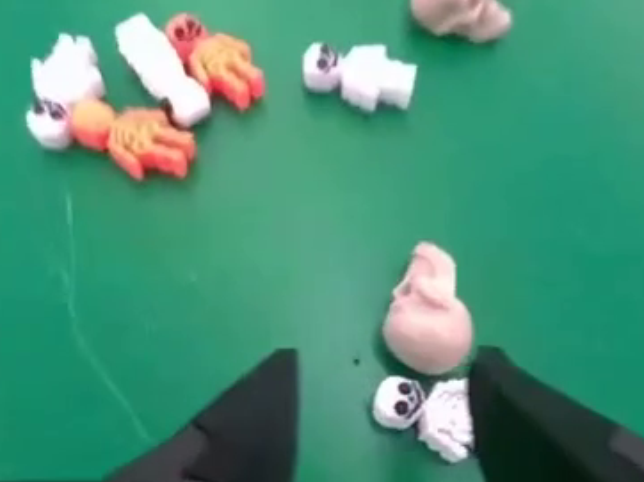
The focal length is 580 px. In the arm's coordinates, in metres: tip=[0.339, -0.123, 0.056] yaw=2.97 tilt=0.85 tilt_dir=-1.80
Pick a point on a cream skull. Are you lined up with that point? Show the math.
Cream skull: pixel (429, 315)
Where the gripper would land if lowered vertically: (366, 417)
Offset right in the image ≈ 0.013 m
Offset up in the image ≈ 0.019 m
Image right, in the arm's axes = (cos(yaw), sin(yaw)) = (cos(2.97), sin(2.97)) = (-0.985, 0.171)
Image up, in the arm's axes = (-sin(yaw), cos(yaw)) = (-0.171, -0.985)
Move = offset right × image right + offset up × image up = 0.013 × (-0.985, 0.171) + 0.019 × (-0.171, -0.985) = (-0.016, -0.016) m
New position = tip + move = (0.339, -0.123) + (-0.016, -0.016) = (0.323, -0.139) m
Length of the move = √((-0.016)² + (-0.016)²) = 0.023 m
Lined up (within 0.02 m)? 0.023 ≥ 0.02, so no
